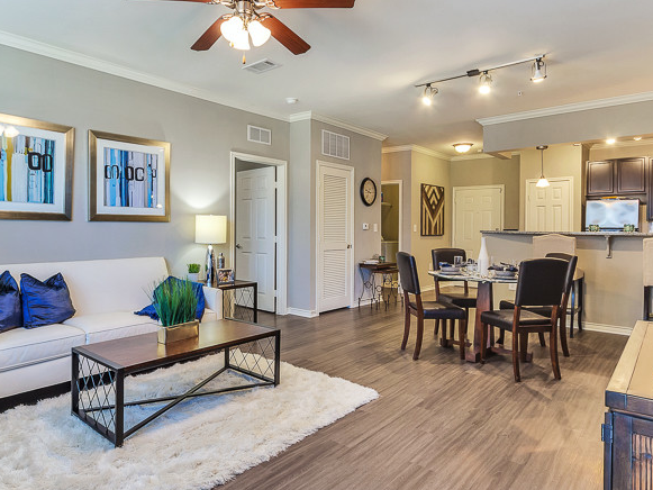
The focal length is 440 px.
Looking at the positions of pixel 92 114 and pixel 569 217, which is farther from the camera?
pixel 569 217

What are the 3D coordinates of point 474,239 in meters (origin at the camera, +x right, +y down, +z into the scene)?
(3.02, -0.10, 9.13)

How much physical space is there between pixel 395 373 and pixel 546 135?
392cm

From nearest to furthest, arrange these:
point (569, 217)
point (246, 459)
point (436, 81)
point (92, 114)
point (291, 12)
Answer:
point (246, 459)
point (291, 12)
point (92, 114)
point (436, 81)
point (569, 217)

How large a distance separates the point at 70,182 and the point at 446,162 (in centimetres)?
751

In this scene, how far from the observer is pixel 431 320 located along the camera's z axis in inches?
229

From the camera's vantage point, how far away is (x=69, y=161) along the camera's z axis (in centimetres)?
374

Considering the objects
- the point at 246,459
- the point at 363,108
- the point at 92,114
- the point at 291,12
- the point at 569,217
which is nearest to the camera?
the point at 246,459

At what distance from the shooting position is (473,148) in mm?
8569

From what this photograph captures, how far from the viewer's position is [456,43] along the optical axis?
369cm

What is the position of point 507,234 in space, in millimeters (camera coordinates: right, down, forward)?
(2399, -143, 5974)

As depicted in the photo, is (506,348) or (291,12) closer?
(291,12)

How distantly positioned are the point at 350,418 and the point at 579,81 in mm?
4135

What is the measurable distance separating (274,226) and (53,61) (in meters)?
3.23

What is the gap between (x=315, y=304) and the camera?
19.7ft

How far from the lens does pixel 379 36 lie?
352 cm

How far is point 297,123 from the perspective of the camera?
19.7 ft

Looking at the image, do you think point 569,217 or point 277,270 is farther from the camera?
point 569,217

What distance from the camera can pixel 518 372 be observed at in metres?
3.57

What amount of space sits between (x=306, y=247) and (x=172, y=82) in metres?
2.63

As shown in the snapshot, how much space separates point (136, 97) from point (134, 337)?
2583 millimetres

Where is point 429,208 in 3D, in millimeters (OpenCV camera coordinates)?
(2035, -727, 8806)

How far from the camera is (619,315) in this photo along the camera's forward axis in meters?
5.32
